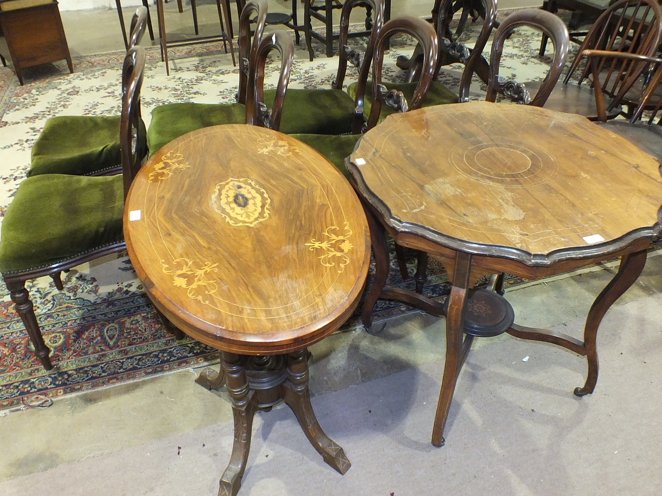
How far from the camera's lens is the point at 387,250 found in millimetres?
1597

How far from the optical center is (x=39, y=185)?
168 centimetres

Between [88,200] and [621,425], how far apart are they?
1834mm

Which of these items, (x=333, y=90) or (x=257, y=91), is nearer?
(x=257, y=91)

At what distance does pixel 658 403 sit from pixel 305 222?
129cm

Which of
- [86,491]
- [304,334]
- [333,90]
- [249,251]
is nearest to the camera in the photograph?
[304,334]

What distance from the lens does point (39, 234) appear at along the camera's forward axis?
148cm

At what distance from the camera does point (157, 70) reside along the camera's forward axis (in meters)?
4.01

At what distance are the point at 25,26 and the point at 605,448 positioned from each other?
422 cm

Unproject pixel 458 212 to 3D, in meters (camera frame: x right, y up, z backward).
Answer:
(0.30, 0.08, -1.16)

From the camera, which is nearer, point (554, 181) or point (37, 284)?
point (554, 181)

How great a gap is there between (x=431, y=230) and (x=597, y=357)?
87cm

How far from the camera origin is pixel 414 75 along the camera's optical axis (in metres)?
2.61

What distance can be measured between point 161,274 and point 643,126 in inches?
83.7

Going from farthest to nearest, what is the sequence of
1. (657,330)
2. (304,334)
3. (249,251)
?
(657,330), (249,251), (304,334)

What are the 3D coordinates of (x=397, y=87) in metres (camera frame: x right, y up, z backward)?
(0.31, 0.76, -2.33)

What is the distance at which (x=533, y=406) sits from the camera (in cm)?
157

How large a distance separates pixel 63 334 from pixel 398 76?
124 inches

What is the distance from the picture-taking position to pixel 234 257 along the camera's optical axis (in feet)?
3.55

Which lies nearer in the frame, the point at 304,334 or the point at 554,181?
the point at 304,334

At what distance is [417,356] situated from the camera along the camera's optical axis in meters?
1.73

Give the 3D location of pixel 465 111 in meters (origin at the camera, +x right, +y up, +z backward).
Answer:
(0.45, 0.45, -1.65)

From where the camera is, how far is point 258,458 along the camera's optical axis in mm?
1427
